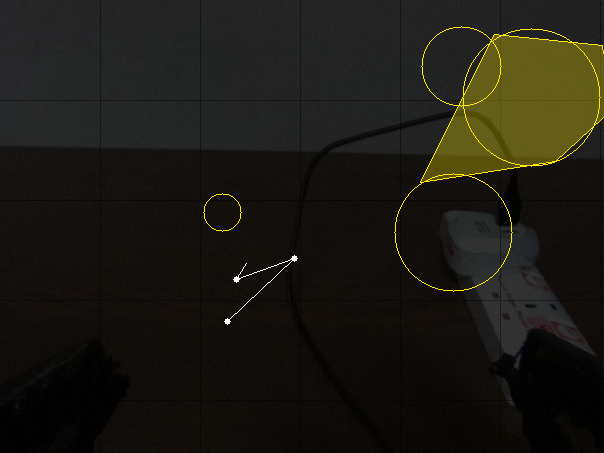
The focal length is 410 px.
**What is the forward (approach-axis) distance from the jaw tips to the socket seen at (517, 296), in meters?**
0.185

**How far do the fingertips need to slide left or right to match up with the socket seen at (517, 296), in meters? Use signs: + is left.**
-0.158

